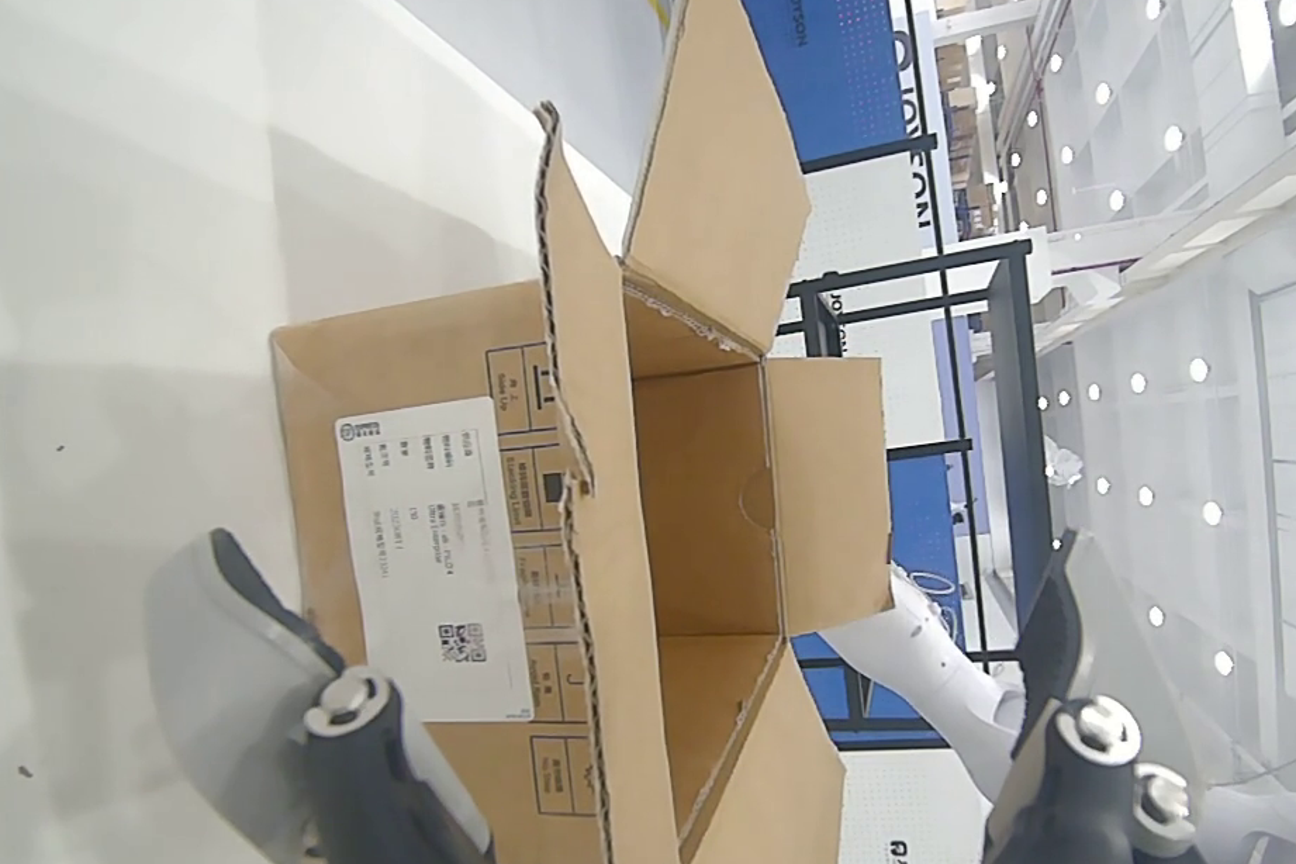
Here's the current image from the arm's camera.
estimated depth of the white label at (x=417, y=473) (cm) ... 26.4
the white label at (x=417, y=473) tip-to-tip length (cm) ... 12.7
